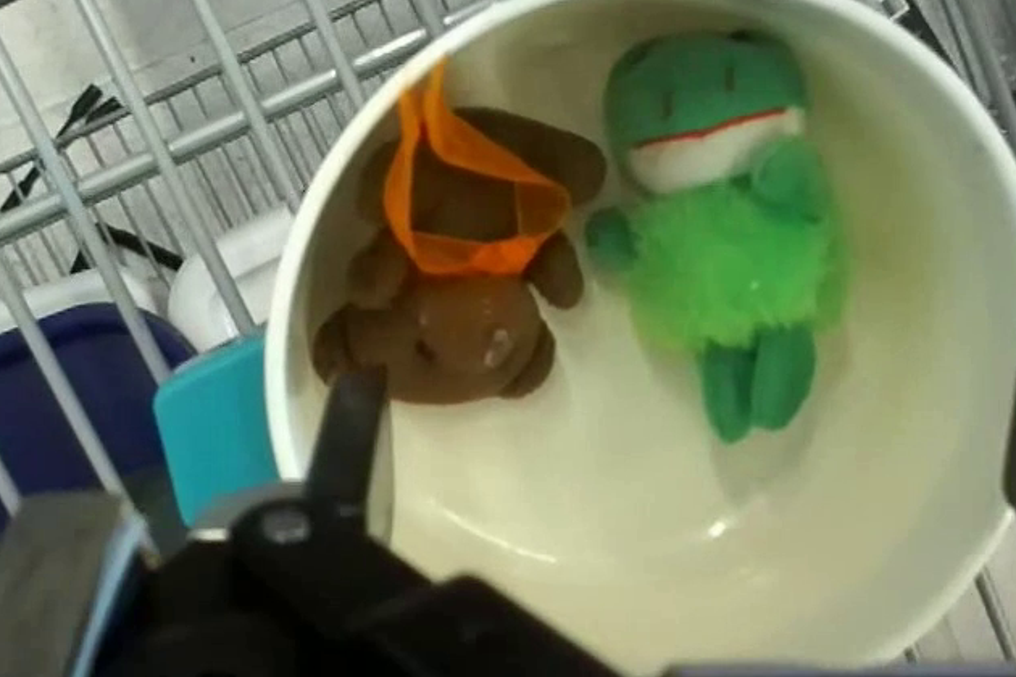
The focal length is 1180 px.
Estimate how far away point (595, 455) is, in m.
0.232
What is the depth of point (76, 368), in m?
0.630
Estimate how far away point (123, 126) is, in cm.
92.7
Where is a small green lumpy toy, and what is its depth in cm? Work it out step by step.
Location: (721, 249)
Edge pixels: (663, 37), (762, 428)
Size in the image = √((762 - 663)² + (428 - 37)²) = 403 px
Actual size ≈ 7.2 cm
Depth = focal length · actual size / size in the image = 1180 · 7.2 / 403 = 21.1 cm
